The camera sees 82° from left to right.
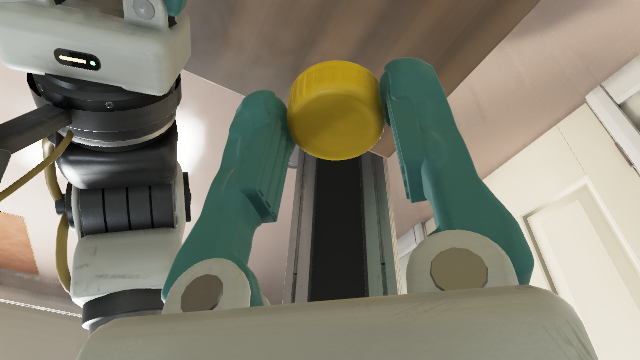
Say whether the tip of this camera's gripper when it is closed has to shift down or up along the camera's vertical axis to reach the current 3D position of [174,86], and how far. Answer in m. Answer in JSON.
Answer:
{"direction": "up", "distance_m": 0.027}

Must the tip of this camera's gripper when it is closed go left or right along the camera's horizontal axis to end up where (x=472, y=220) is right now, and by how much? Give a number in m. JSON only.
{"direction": "right", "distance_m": 0.024}

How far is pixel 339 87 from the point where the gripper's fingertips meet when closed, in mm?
17

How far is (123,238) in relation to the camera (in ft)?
0.726

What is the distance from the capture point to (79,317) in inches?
98.82

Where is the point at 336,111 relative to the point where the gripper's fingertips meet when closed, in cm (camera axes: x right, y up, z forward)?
(0.0, -0.4, -1.1)

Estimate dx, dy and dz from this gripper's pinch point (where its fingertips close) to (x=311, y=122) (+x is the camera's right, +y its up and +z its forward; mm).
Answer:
(-8, -7, -7)

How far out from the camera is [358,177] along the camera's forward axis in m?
0.847

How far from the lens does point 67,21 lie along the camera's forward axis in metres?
0.156

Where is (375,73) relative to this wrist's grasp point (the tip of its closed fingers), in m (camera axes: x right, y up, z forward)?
(0.039, 0.060, 0.170)

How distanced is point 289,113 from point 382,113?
0.092ft

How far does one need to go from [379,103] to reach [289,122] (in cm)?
2.8

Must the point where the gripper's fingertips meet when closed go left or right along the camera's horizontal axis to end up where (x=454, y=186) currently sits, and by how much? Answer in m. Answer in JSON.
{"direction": "right", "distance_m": 0.023}

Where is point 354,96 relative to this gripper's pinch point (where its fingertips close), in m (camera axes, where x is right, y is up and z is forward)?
(0.005, 0.000, -0.015)

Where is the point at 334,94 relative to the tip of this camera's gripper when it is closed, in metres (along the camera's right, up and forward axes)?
(-0.001, 0.000, -0.016)

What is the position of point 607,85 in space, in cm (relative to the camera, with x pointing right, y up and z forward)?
(87.0, 28.6, 111.4)

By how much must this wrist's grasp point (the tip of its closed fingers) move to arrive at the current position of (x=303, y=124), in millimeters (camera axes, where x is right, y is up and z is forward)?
(-10, -7, -7)

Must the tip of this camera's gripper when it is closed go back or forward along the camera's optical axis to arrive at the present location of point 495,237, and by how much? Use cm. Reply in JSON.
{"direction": "back", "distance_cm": 5.3}

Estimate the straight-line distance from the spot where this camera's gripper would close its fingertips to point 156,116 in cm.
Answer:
11.0

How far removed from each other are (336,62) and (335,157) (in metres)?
0.031
